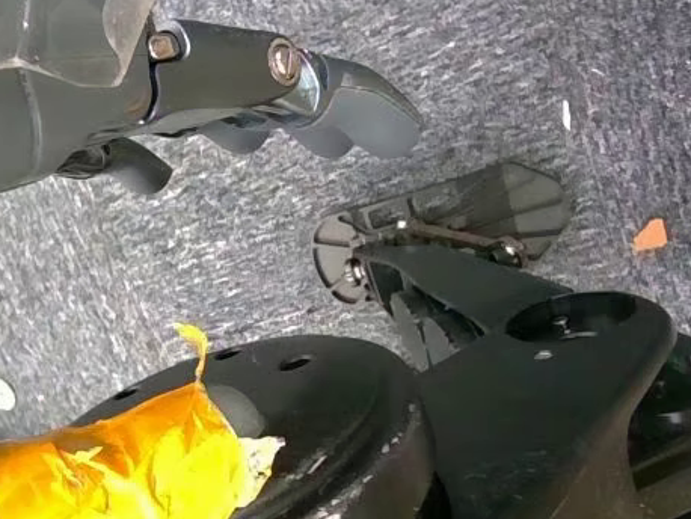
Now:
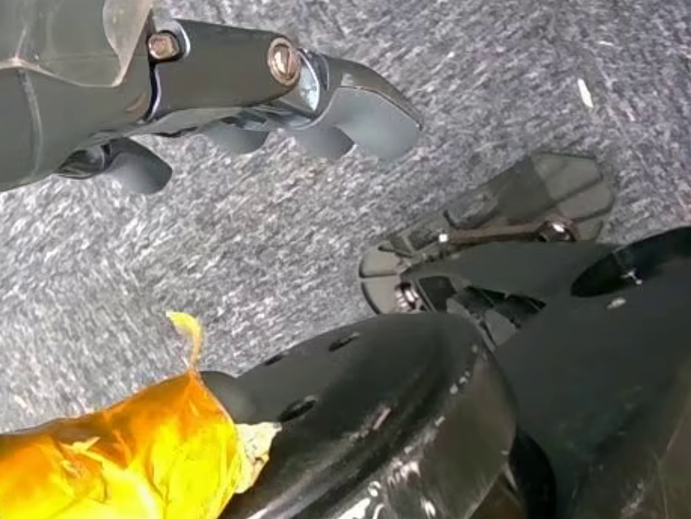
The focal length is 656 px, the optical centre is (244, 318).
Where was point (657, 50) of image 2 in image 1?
[641, 91]
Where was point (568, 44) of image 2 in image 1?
[563, 63]
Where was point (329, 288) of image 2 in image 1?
[282, 245]
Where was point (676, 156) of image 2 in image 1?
[632, 195]
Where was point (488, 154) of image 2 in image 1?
[462, 151]
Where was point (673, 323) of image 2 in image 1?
[586, 393]
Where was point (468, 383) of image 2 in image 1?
[398, 444]
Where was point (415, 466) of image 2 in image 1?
[338, 518]
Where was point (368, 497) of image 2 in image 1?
out of view
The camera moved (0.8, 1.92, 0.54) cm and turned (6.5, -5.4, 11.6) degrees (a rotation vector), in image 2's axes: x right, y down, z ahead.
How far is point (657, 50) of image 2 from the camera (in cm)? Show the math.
Same point in image 1: (641, 91)
Lens distortion: small
With the camera's turn undone = (641, 91) rotated by (-6.5, 5.4, -11.6) degrees = (663, 78)
Shift in y = 78 − 50 = 28 px
Pixels from centre = 78 − 318 = -240 px
Depth = (focal length × move down − pixels from centre × move ahead) ÷ shift = (656 × 1.92 − (-240) × 0.54) ÷ 28 = (1259.52 − (-129.6)) ÷ 28 = 1389.12 ÷ 28 = 49.6 cm
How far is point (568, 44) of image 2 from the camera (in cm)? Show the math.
Same point in image 1: (563, 63)
Lens distortion: small
With the camera's turn undone = (563, 63) rotated by (-6.5, 5.4, -11.6) degrees = (575, 71)
Shift in y = 71 − 44 = 27 px
Pixels from centre = 71 − 318 = -247 px
Depth = (focal length × move down − pixels from centre × move ahead) ÷ shift = (656 × 1.92 − (-247) × 0.54) ÷ 27 = (1259.52 − (-133.38)) ÷ 27 = 1392.9 ÷ 27 = 51.6 cm
